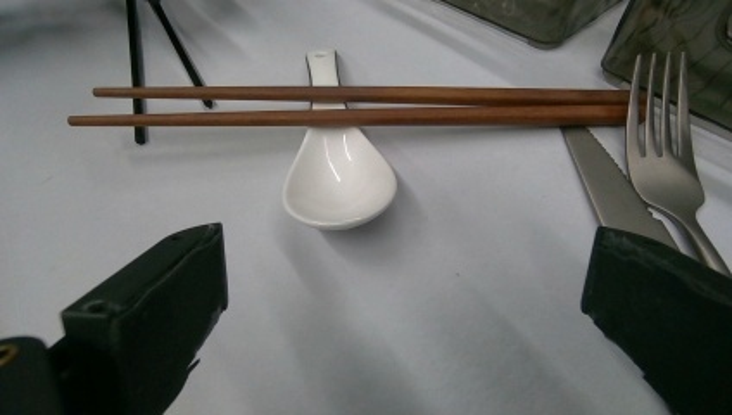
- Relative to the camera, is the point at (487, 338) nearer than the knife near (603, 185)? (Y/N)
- Y.
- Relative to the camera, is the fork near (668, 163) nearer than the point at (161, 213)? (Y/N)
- Y.
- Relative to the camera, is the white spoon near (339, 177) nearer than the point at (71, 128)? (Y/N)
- Y.
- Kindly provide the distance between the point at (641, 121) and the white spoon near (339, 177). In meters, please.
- My estimate is 0.128 m.
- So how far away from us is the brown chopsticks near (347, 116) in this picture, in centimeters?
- I'd estimate 15.9 cm.
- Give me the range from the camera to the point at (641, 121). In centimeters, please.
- Somewhere near 15.5 cm.
